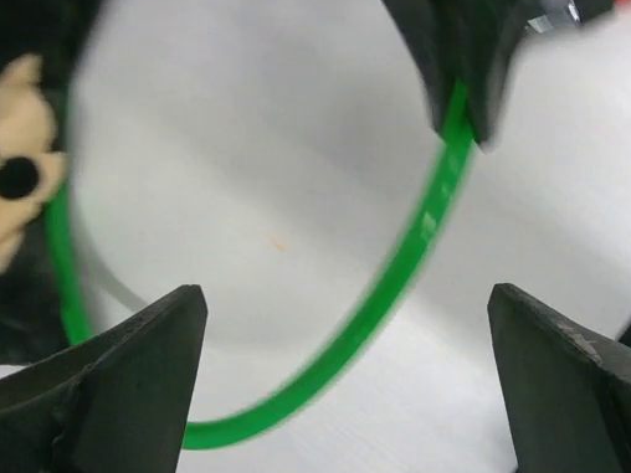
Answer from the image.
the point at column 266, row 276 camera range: 36.5 cm
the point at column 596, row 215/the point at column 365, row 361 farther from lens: the point at column 365, row 361
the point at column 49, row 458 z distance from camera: 7.4 cm
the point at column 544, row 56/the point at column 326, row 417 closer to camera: the point at column 544, row 56
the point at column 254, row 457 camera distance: 37.8 cm
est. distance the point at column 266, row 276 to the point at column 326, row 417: 10.2 cm
